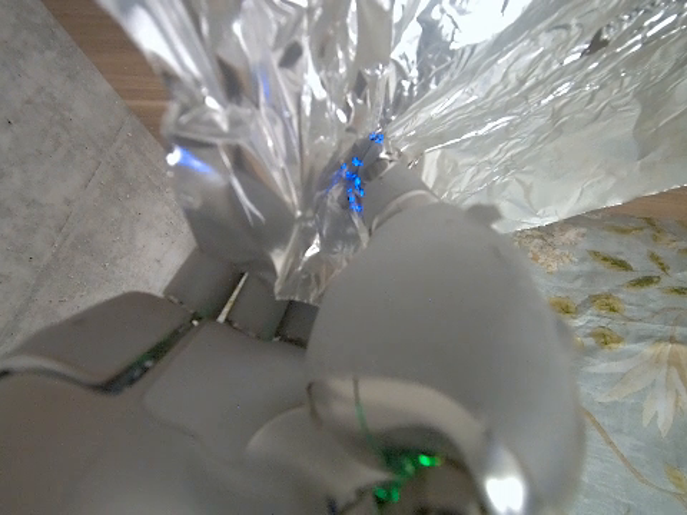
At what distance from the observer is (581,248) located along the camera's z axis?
0.478 meters

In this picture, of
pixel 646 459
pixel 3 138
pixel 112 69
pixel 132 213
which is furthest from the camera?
pixel 132 213

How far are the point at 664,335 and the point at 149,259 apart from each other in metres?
0.814

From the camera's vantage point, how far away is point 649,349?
396 millimetres

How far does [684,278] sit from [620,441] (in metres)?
0.215

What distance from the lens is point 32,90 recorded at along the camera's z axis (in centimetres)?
40.6

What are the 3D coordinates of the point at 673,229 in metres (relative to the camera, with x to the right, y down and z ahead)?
(0.445, -0.034, 0.478)

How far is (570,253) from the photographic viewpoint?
1.564 ft

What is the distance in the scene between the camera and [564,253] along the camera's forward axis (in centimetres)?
47.8

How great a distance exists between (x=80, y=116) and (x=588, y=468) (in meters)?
0.796

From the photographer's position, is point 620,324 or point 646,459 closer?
point 646,459

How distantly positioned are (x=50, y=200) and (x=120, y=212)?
117 millimetres

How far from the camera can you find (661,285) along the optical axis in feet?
1.420

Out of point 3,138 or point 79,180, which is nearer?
point 3,138

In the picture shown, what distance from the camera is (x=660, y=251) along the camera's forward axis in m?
0.459

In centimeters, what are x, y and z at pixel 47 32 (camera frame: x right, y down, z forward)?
(-41.4, -29.1, 41.7)

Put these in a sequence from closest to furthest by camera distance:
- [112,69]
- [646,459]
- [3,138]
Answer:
1. [646,459]
2. [3,138]
3. [112,69]

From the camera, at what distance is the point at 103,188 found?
520 mm

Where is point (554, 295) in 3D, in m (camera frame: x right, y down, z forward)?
(0.279, 0.048, 0.451)

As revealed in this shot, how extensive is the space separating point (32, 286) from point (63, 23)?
0.354 meters

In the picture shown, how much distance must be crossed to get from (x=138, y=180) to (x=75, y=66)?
0.185 m

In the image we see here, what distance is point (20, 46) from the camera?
0.390m

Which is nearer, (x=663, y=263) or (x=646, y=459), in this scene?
(x=646, y=459)
